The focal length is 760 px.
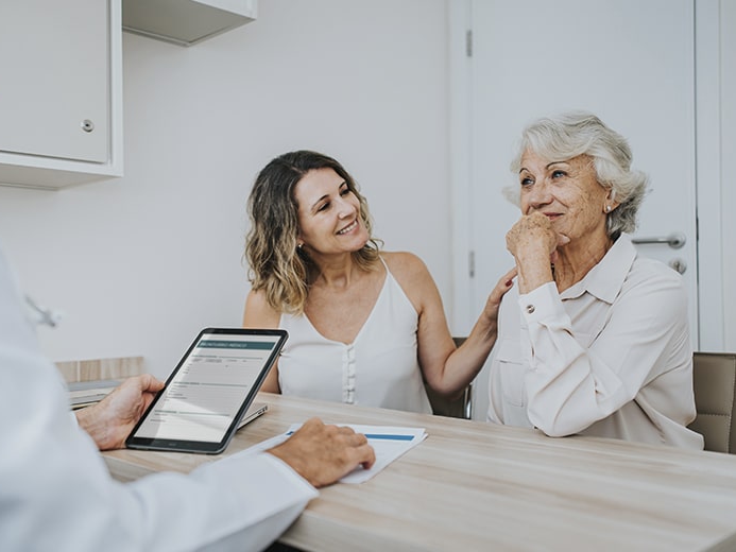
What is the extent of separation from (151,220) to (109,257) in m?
0.18

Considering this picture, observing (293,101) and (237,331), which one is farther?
(293,101)

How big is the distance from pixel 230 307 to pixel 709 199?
1.72 meters

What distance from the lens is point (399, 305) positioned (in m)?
2.18

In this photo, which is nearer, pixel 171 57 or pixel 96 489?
pixel 96 489

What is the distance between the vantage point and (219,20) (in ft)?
7.33

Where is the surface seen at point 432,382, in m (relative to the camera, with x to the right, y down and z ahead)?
(0.19, 0.31, 2.18)

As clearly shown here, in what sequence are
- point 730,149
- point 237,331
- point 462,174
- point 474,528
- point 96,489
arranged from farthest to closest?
point 462,174, point 730,149, point 237,331, point 474,528, point 96,489

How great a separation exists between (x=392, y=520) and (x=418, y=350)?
4.69ft

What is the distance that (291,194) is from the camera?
219 cm

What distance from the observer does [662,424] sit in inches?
59.6

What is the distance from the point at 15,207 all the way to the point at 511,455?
157 centimetres

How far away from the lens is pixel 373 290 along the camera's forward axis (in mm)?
2213

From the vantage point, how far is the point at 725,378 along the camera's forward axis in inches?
62.8

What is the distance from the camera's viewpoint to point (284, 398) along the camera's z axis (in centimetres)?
171

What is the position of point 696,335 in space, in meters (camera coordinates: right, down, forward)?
(1.18, 0.22, 2.71)

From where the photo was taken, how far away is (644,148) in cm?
284

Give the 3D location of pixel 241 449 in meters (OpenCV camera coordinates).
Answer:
(-0.20, 0.28, 1.21)

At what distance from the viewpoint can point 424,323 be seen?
222 cm

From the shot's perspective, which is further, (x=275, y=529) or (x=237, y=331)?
(x=237, y=331)

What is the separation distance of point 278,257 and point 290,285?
9 centimetres

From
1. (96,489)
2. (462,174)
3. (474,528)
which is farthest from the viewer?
(462,174)

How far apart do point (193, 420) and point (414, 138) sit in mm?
2250
